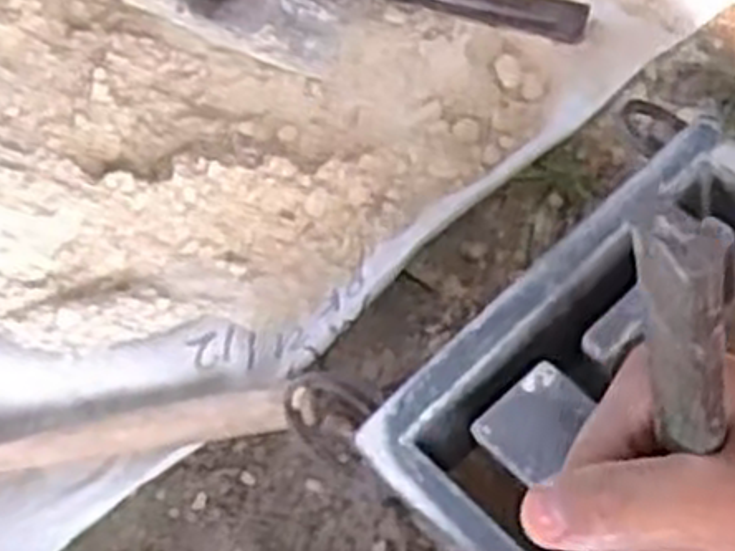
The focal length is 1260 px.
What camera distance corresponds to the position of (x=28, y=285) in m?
0.794

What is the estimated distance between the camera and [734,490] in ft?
1.041

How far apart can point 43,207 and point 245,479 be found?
20.8 cm

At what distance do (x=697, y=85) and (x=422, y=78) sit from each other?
17.3 centimetres

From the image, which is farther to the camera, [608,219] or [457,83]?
[457,83]

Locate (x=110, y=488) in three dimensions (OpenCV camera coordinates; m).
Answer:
(-0.138, 0.118, 0.720)

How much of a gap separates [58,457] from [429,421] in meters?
0.235

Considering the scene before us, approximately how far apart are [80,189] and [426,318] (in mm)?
220

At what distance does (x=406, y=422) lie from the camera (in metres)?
0.590

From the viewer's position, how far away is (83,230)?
79.8 cm

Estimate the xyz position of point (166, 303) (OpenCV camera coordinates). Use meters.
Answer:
(-0.113, 0.018, 0.762)

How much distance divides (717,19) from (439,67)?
18.3cm

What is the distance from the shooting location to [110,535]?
73.3cm

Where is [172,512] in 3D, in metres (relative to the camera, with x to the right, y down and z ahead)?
(-0.106, 0.133, 0.725)

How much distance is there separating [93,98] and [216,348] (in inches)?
7.53

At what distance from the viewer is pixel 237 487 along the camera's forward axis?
722 mm

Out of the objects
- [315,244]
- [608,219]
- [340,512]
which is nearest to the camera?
[608,219]

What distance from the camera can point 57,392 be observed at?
29.40 inches

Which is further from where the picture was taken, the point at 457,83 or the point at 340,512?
the point at 457,83

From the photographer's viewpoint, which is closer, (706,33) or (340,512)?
(340,512)

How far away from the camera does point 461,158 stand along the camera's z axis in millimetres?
779

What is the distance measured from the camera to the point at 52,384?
750 millimetres

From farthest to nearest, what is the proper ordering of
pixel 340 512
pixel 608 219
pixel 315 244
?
pixel 315 244, pixel 340 512, pixel 608 219
